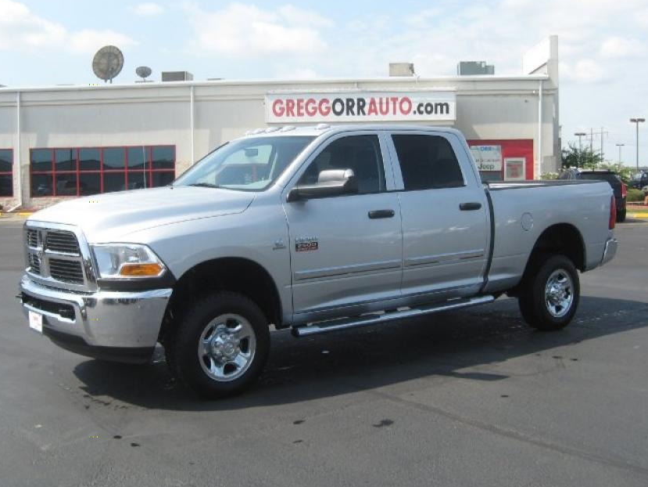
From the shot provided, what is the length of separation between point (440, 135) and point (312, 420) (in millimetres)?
3225

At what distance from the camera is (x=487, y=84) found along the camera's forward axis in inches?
1177

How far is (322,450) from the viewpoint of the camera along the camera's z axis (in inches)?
179

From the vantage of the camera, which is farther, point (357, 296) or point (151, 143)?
point (151, 143)

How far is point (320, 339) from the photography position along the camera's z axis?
25.2 ft

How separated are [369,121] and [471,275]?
22.7 metres

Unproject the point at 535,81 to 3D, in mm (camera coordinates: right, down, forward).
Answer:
(8455, -6497, 29755)

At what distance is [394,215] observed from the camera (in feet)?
20.9

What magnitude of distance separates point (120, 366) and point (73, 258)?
5.21 ft

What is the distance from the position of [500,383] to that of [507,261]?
173 cm

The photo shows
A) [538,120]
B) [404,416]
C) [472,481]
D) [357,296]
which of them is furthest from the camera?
[538,120]

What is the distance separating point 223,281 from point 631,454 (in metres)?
3.07

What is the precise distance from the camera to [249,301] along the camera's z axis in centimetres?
561

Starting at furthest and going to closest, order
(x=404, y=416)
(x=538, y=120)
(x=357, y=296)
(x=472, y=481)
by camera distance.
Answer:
(x=538, y=120) → (x=357, y=296) → (x=404, y=416) → (x=472, y=481)

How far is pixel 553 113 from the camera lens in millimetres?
29835

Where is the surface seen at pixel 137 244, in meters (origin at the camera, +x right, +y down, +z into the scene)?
(-1.26, 0.01, 5.09)

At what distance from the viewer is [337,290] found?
6.09 m

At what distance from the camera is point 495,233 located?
7156 millimetres

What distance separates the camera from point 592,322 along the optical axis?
8.34 meters

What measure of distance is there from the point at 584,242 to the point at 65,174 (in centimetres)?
2796

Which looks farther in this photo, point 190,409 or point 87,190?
point 87,190

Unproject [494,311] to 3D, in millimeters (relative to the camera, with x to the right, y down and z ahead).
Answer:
(2073, 822, 9096)

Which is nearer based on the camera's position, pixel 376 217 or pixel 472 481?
pixel 472 481
